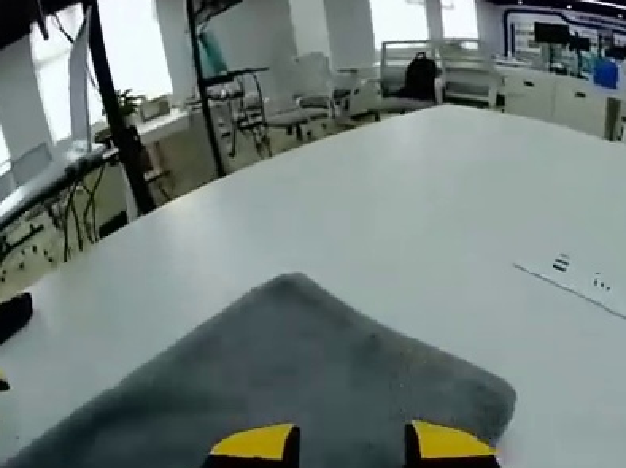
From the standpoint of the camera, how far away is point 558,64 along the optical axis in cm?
380.0

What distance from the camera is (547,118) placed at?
6.133 ft

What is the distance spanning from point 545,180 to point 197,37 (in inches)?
66.71

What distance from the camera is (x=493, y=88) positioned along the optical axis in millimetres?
2109

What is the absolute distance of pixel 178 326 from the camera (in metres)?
0.248

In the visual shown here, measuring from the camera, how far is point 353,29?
3.733 metres

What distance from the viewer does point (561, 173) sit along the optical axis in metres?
0.381

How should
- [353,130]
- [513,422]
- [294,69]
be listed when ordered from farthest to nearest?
[294,69] > [353,130] > [513,422]

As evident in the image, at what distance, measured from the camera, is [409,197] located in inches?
14.47

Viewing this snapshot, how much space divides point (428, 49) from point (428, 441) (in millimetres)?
2887

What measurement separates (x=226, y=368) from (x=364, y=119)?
3.776 metres

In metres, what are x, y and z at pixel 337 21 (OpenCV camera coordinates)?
(0.243, -2.690, 3.597)

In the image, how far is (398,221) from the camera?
328 millimetres

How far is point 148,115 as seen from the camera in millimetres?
2436

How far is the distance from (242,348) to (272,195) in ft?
0.883

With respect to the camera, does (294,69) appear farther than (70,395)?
Yes

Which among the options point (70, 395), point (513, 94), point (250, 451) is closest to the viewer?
point (250, 451)

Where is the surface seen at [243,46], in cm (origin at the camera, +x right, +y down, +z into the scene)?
(-98.3, -260.2, 405.4)

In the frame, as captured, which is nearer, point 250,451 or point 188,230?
point 250,451

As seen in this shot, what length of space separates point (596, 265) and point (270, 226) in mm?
327

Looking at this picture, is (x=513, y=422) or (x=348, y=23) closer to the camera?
(x=513, y=422)

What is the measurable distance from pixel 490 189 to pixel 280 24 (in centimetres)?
489.9

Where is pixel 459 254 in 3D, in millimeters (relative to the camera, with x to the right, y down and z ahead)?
(123, 15, 264)
